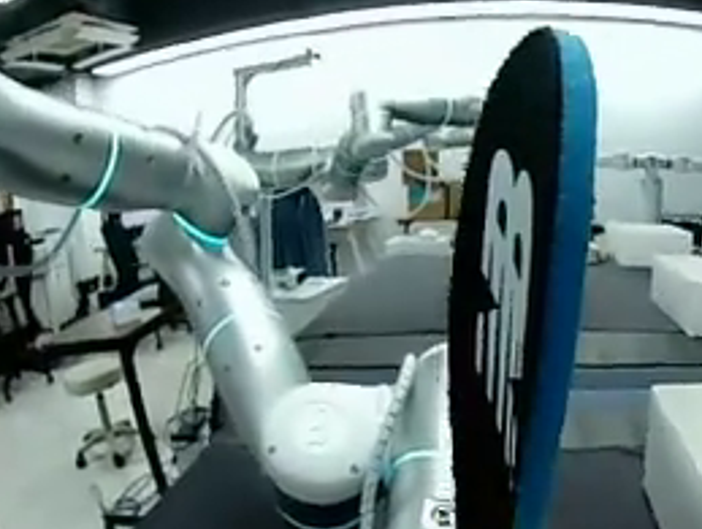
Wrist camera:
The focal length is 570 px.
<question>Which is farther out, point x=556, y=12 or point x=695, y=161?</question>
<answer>Point x=556, y=12</answer>
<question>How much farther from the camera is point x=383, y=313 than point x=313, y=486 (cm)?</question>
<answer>122 cm</answer>
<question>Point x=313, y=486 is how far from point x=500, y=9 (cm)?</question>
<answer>460 cm</answer>
